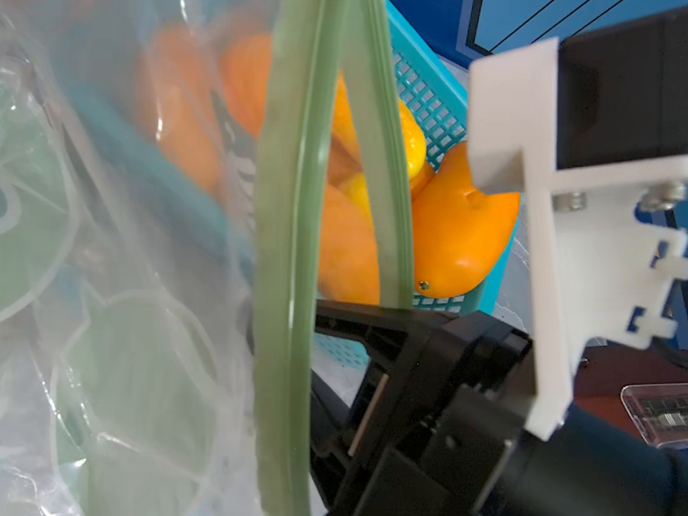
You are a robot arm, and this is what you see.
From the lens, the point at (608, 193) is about 11.6 cm away.
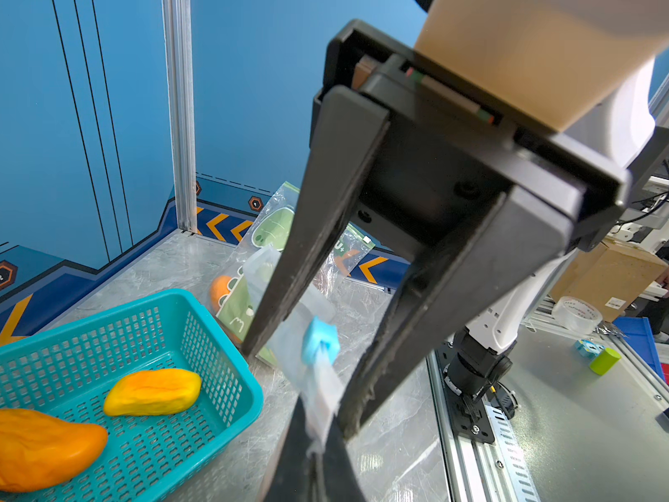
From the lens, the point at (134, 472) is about 34.3 cm away.
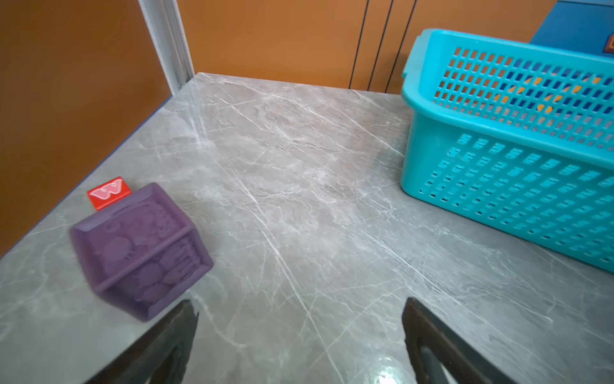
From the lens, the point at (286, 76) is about 42.9 cm away.
